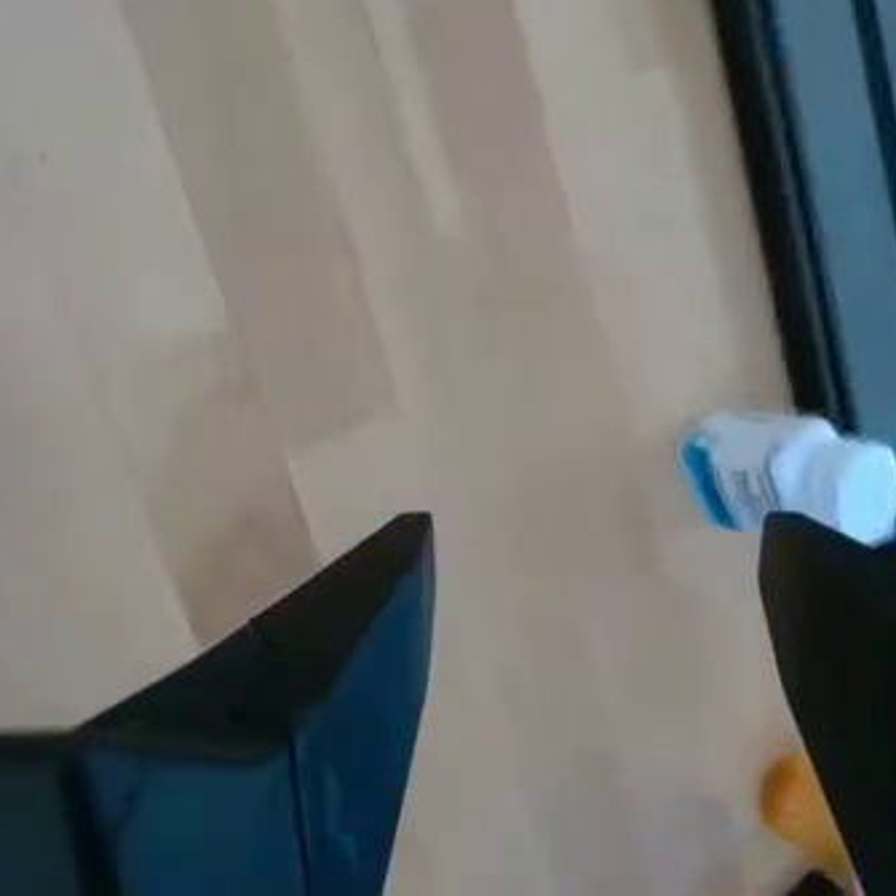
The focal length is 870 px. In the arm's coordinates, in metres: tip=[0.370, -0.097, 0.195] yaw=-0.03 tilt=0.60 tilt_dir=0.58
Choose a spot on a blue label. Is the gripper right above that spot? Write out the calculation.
Blue label: pixel (710, 480)
Spot straight below the gripper: (237, 442)
Error right in the picture ≈ 0.199 m
Error up in the picture ≈ -0.023 m
Picture right, in the arm's axes = (cos(yaw), sin(yaw)) = (cos(-0.03), sin(-0.03)) = (1.000, -0.030)
Picture up, in the arm's axes = (-sin(yaw), cos(yaw)) = (0.030, 1.000)
Move = error right * picture right + error up * picture up = 0.199 * (1.000, -0.030) + (-0.023) * (0.030, 1.000) = (0.198, -0.029) m
New position = tip + move = (0.370, -0.097) + (0.198, -0.029) = (0.568, -0.126) m
Length of the move = sqrt(0.198^2 + (-0.029)^2) = 0.200 m
Lined up (within 0.02 m)? 0.200 >= 0.02, so no
